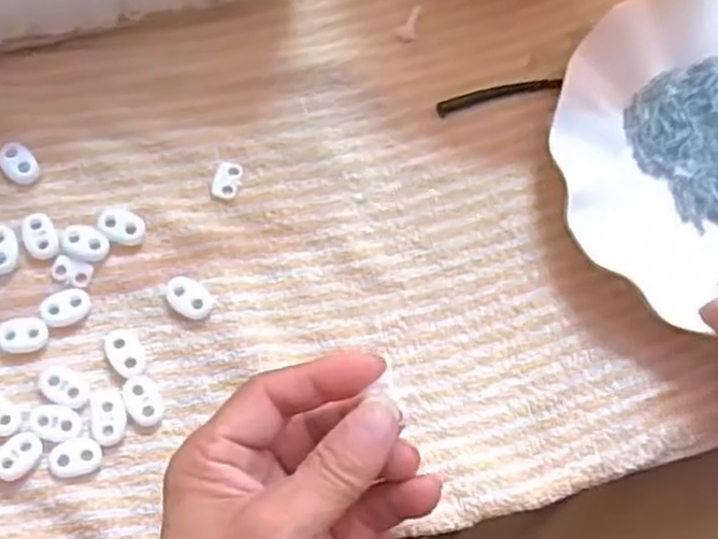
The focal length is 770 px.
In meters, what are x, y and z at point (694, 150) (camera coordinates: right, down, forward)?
(0.155, -0.055, 0.406)

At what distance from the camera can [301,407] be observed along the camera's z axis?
279 mm

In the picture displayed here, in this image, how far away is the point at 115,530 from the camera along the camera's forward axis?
0.30 m

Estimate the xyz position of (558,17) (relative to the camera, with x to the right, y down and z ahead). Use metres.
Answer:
(0.098, -0.127, 0.433)

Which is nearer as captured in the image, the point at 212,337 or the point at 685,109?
the point at 212,337

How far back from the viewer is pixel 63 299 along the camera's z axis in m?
0.33

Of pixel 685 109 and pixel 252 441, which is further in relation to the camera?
pixel 685 109

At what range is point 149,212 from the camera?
35.4 centimetres

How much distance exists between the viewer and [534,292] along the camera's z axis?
14.88 inches

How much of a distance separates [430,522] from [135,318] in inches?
6.19

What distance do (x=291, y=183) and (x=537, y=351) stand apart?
13.7 centimetres

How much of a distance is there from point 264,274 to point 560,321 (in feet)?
0.45

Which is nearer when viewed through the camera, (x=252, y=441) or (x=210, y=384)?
(x=252, y=441)

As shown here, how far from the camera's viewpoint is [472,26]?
1.370 ft

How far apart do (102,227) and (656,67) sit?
0.919 ft

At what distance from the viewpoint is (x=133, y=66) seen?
1.303 ft

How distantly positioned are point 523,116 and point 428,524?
0.680 ft

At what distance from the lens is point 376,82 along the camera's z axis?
15.65 inches

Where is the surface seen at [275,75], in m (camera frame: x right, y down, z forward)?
(-0.044, -0.096, 0.396)

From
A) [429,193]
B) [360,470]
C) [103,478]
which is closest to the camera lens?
[360,470]

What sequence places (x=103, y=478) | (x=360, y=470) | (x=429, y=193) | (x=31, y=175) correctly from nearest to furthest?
(x=360, y=470) < (x=103, y=478) < (x=31, y=175) < (x=429, y=193)

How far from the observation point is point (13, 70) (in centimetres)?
38.2

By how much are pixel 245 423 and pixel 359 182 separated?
15.0 cm
